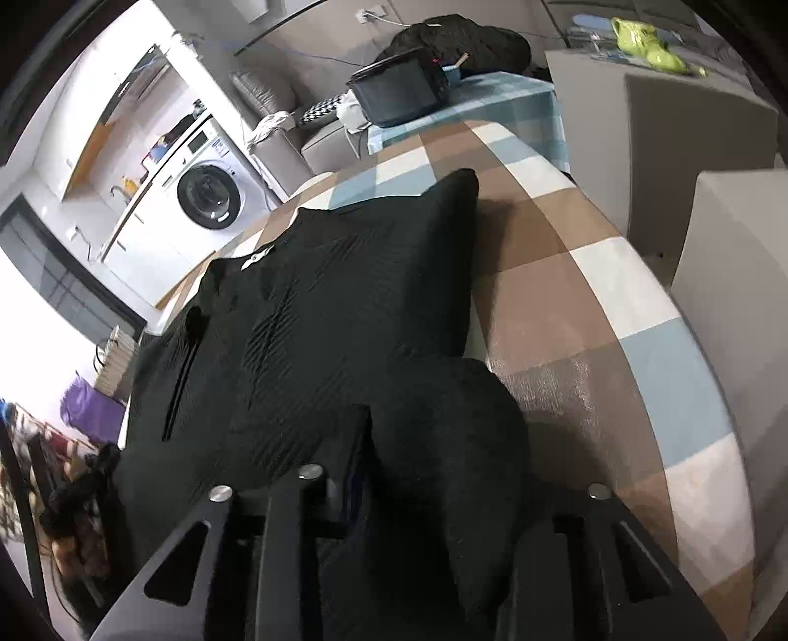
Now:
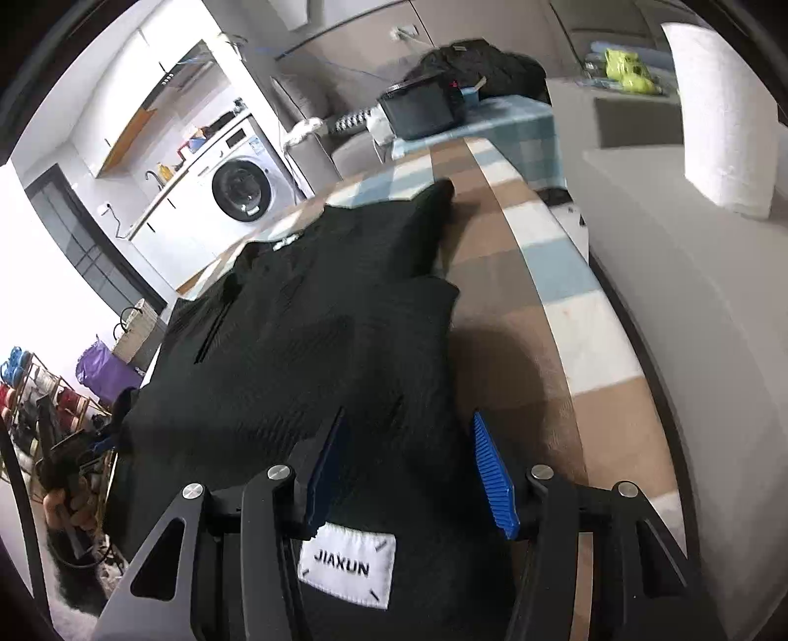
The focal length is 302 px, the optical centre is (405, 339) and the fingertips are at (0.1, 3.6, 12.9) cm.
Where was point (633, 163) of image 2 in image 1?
[747, 186]
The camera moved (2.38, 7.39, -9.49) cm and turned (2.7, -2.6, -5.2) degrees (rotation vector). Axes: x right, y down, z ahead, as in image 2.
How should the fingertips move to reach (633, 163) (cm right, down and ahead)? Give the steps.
Same point in image 1: (747, 186)
Lens distortion: too large to triangulate
Depth ≈ 14.9 cm
Right of the camera ≈ 17.3 cm
Down from the camera ≈ -13.3 cm
Offset = (right, down, depth) - fingertips = (17.3, -13.3, 14.9) - (0.1, 3.6, 12.9) = (17.2, -16.9, 2.0) cm
If I closed now, would that point be between the fingertips? no
